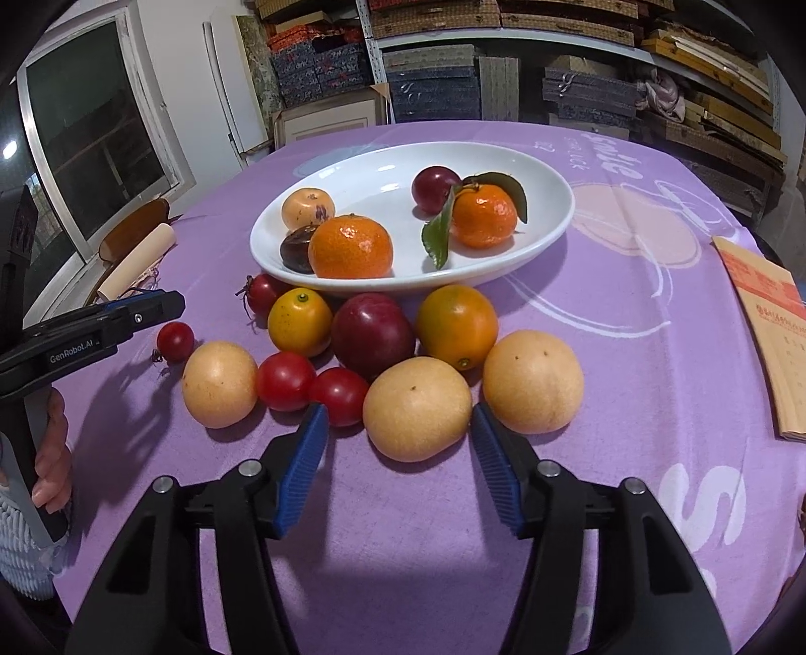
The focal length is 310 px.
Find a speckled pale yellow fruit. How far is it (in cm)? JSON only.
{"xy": [417, 408], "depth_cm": 10.5}
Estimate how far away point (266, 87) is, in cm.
114.7
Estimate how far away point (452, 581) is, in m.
0.087
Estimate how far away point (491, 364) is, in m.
0.120
